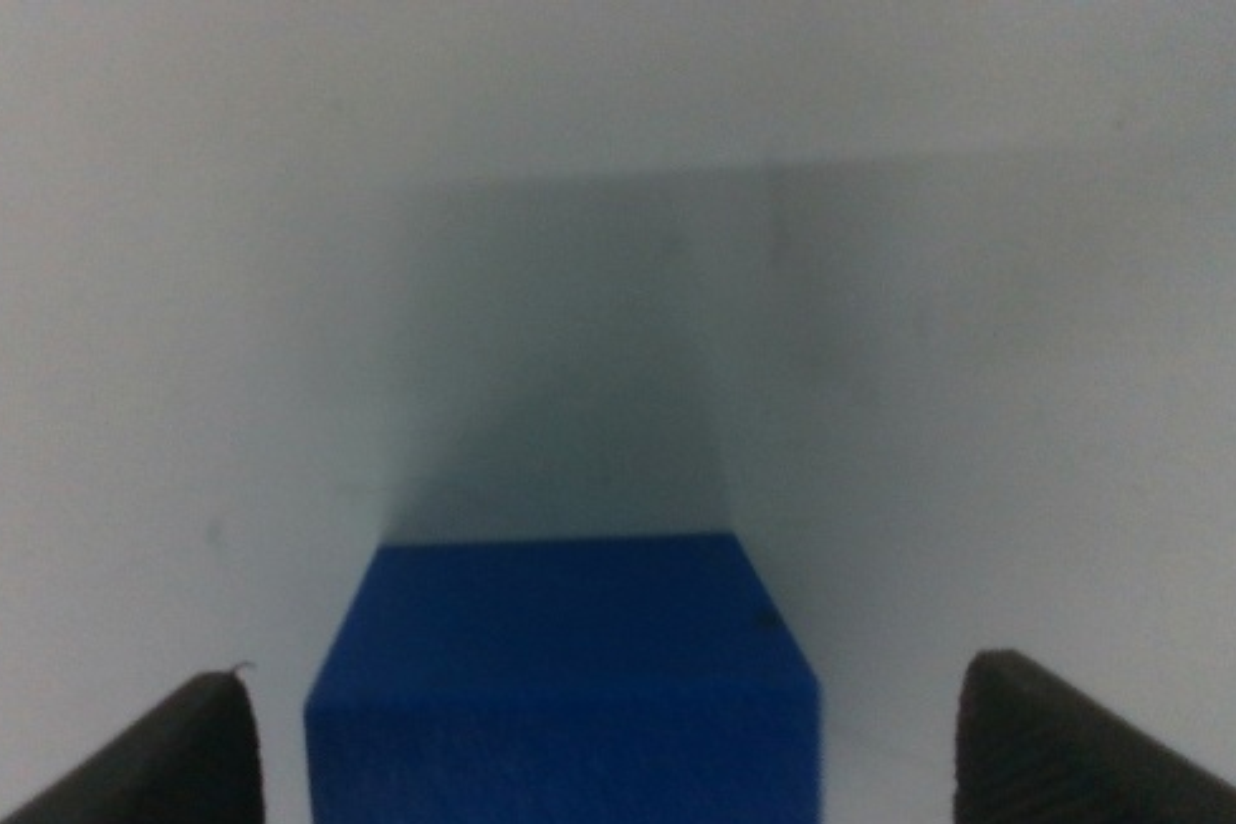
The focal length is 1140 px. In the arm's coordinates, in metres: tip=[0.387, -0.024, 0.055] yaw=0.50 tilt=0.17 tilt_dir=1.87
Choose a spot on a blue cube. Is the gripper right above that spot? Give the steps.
Blue cube: pixel (567, 734)
Spot straight below the gripper: (617, 735)
Error right in the image ≈ -0.005 m
Error up in the image ≈ 0.003 m
Image right, in the arm's axes = (cos(yaw), sin(yaw)) = (cos(0.50), sin(0.50)) = (0.878, 0.479)
Image up, in the arm's axes = (-sin(yaw), cos(yaw)) = (-0.479, 0.878)
Move = error right × image right + error up × image up = -0.005 × (0.878, 0.479) + 0.003 × (-0.479, 0.878) = (-0.006, 0.000) m
New position = tip + move = (0.387, -0.024) + (-0.006, 0.000) = (0.381, -0.024) m
Length of the move = √((-0.006)² + 0.000²) = 0.006 m
Lined up (within 0.02 m)? 0.006 < 0.02, so yes
